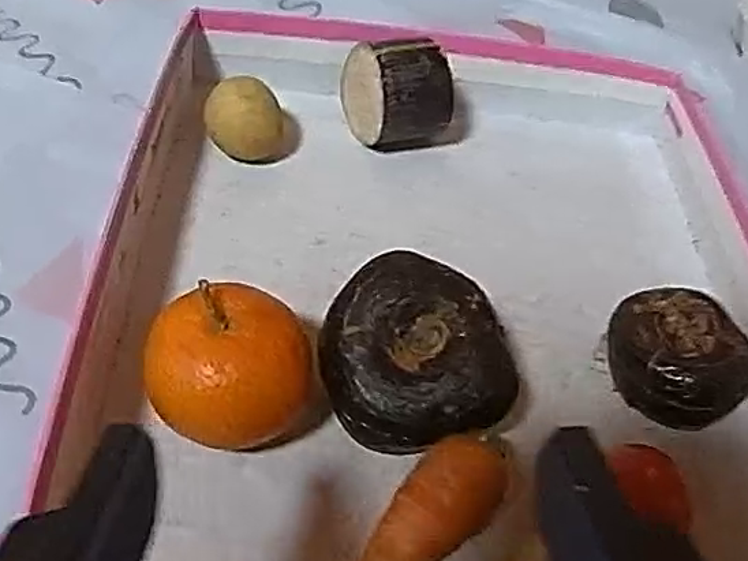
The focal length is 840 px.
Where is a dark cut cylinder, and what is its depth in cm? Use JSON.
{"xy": [399, 93], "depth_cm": 26.4}
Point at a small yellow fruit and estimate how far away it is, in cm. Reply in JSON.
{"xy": [245, 116], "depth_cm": 26.1}
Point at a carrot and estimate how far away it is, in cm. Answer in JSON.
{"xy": [419, 530], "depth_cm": 16.9}
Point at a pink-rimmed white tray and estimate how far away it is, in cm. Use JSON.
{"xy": [602, 201], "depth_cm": 28.0}
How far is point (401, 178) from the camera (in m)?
0.274
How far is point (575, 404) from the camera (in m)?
0.216
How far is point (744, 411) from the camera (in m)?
0.220
